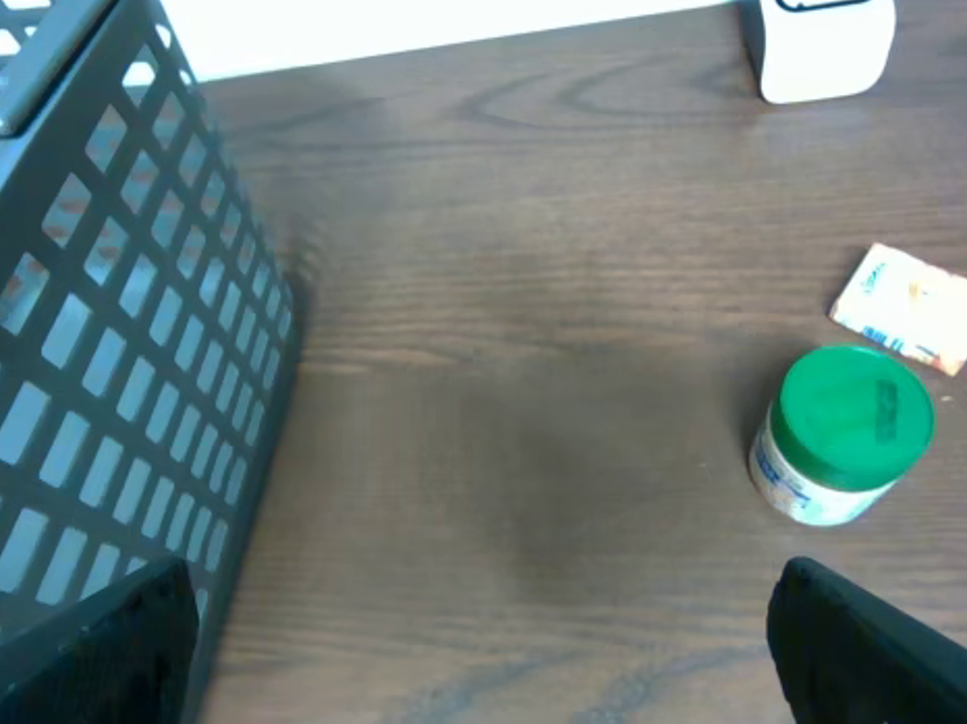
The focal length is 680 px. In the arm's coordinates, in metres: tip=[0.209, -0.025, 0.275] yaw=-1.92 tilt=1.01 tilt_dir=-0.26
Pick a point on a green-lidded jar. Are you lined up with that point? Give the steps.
Green-lidded jar: pixel (843, 436)
Where the gripper would land if it went straight down: (559, 719)
Gap right in the image ≈ 0.138 m
Gap up in the image ≈ 0.108 m
Image right, in the arm's axes = (cos(yaw), sin(yaw)) = (cos(-1.92), sin(-1.92)) = (-0.342, -0.940)
Image up, in the arm's axes = (-sin(yaw), cos(yaw)) = (0.940, -0.342)
Move = gap right × image right + gap up × image up = 0.138 × (-0.342, -0.940) + 0.108 × (0.940, -0.342) = (0.054, -0.167) m
New position = tip + move = (0.209, -0.025) + (0.054, -0.167) = (0.263, -0.192) m
Distance to move = √(0.054² + (-0.167)²) = 0.176 m
Lined up (within 0.02 m)? 0.176 ≥ 0.02, so no
